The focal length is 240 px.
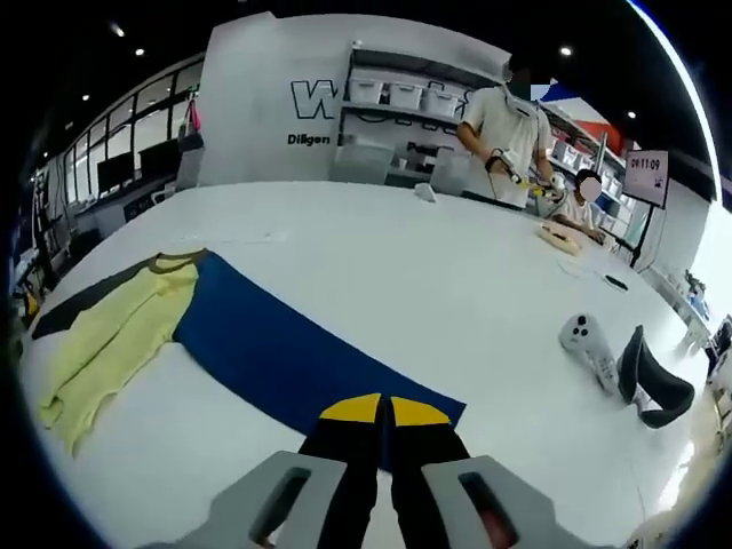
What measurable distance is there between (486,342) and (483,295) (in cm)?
10.5

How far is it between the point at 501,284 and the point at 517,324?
106 mm

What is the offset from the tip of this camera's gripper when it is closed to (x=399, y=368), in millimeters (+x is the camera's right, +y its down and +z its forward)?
(8, 25, 99)

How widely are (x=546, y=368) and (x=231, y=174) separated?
2981mm

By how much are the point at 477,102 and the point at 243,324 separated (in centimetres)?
132.2

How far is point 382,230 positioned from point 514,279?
0.960 ft

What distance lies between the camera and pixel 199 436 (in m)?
0.13

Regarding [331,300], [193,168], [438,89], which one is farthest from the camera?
[438,89]

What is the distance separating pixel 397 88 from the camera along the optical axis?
4.913ft

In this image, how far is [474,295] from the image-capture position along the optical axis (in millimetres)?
349

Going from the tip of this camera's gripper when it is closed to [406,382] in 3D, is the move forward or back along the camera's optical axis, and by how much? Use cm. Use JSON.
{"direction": "forward", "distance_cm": 8.4}

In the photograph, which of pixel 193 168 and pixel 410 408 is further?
pixel 193 168

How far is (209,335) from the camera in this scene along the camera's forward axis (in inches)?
8.35

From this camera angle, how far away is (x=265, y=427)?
15.6 cm

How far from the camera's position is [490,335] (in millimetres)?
278

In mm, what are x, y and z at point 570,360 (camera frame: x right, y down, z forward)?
(262, 102, 245)

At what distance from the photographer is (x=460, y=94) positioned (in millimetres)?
1955

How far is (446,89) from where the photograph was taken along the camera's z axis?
1922 millimetres

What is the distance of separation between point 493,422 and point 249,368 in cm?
23.3

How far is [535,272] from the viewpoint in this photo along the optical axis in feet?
1.49

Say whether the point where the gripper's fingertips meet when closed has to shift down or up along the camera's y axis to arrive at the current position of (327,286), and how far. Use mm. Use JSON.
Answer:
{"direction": "up", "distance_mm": 55}

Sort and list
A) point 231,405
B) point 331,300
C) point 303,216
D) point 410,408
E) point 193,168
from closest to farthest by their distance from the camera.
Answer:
point 410,408, point 231,405, point 331,300, point 303,216, point 193,168

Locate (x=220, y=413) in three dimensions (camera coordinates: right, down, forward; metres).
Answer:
(-0.138, 0.109, 0.153)

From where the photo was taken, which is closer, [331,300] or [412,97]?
[331,300]

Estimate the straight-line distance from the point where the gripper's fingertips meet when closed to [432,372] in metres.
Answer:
0.11

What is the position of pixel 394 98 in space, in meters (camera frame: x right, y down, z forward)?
(0.116, -1.558, 1.557)

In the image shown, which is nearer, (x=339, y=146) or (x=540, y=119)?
(x=540, y=119)
